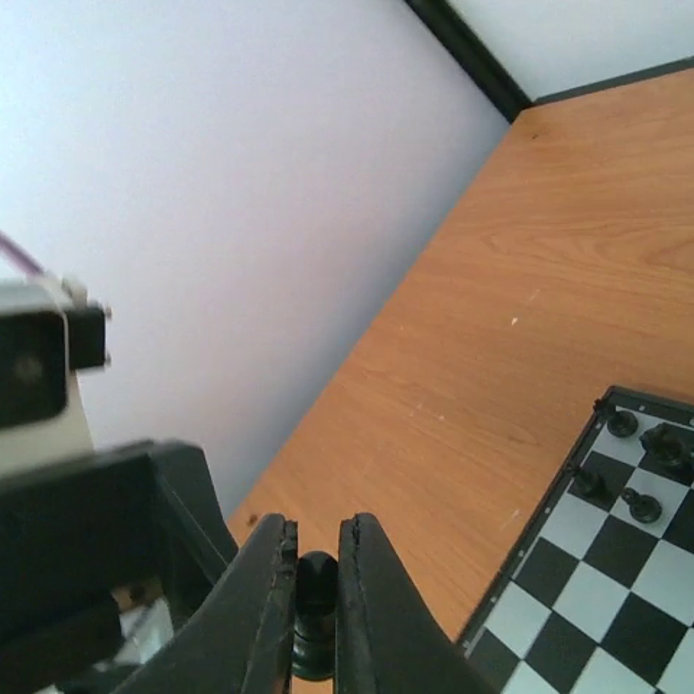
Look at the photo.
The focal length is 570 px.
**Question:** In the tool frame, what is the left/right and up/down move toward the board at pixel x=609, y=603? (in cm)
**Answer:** The gripper should go 15.2 cm to the right and 18.5 cm down.

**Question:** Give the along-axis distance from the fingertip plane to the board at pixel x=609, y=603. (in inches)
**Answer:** Looks like 5.1 in.

